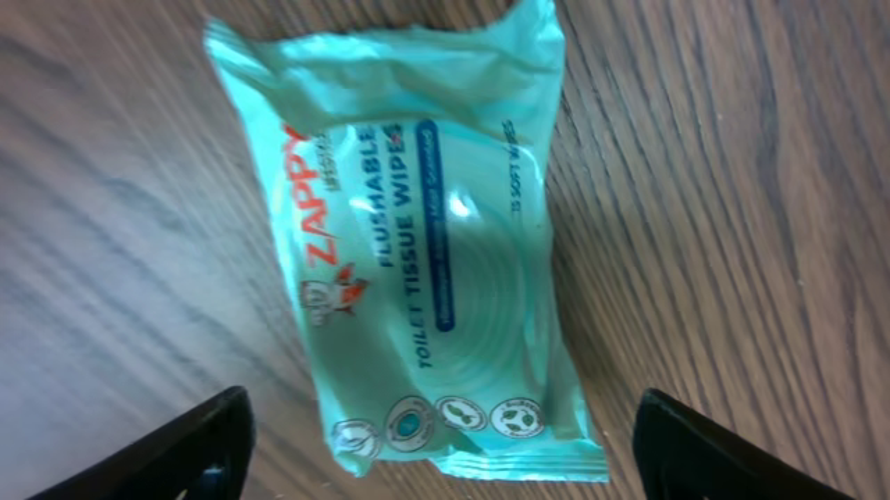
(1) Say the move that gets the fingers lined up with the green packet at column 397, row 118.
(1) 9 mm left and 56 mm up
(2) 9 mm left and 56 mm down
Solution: (1) 9 mm left and 56 mm up
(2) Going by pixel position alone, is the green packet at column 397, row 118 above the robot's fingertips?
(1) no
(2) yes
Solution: (2) yes
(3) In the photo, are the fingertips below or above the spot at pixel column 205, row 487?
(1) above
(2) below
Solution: (1) above
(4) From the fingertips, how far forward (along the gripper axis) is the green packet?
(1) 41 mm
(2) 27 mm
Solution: (2) 27 mm
